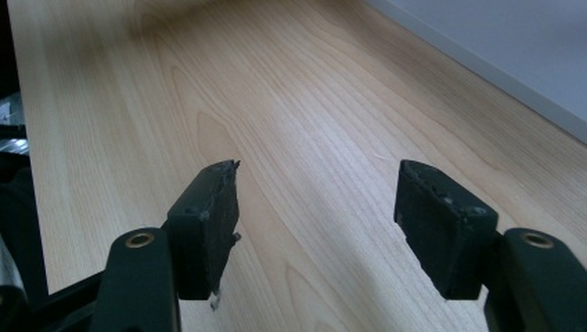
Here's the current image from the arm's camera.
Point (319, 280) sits 156 mm from the camera.
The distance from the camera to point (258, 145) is 199 mm.
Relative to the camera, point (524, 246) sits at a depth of 63 mm.
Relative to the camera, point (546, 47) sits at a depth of 191 mm.
